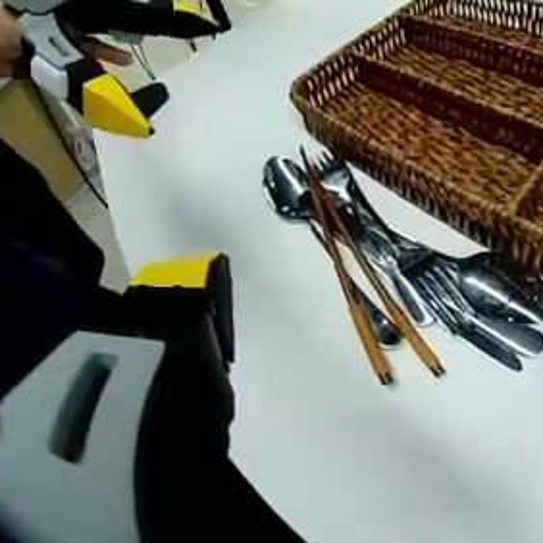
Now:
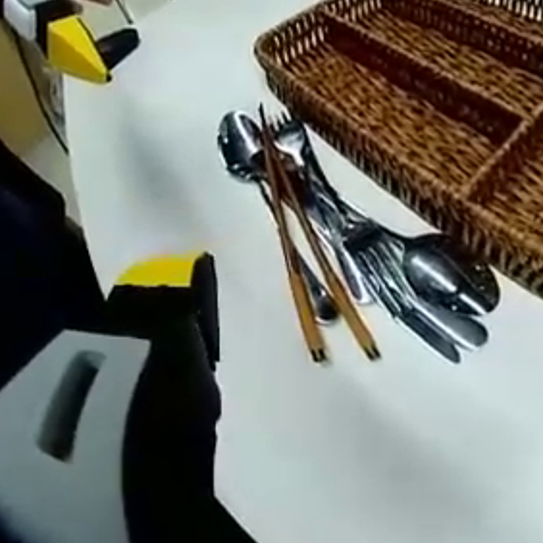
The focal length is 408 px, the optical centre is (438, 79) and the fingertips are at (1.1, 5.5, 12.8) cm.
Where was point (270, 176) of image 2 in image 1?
[320, 214]
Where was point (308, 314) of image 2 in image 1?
[371, 340]
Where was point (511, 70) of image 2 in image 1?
[539, 90]
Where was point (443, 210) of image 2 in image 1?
[493, 229]
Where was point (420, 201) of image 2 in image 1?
[469, 223]
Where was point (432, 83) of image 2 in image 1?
[465, 110]
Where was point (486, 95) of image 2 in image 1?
[519, 116]
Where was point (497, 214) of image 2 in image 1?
out of view
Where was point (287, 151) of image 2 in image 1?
[334, 189]
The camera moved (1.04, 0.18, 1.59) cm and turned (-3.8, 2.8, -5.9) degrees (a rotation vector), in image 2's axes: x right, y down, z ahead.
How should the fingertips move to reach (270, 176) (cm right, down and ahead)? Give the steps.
In image 1: (320, 214)
Lens distortion: too large to triangulate
Depth: about 29.8 cm
Right of the camera: about -13.3 cm
Down from the camera: about 7.7 cm
Offset = (right, down, depth) - fingertips = (-13.3, 7.7, 29.8) - (1.1, 5.5, 12.8) = (-14.4, 2.2, 17.0) cm
Would closing now pinch that exact spot? no
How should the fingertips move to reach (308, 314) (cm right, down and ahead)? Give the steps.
In image 1: (371, 340)
Lens distortion: too large to triangulate
Depth: about 21.5 cm
Right of the camera: about -8.1 cm
Down from the camera: about 14.7 cm
Offset = (right, down, depth) - fingertips = (-8.1, 14.7, 21.5) - (1.1, 5.5, 12.8) = (-9.2, 9.2, 8.7) cm
Would closing now pinch that exact spot? no
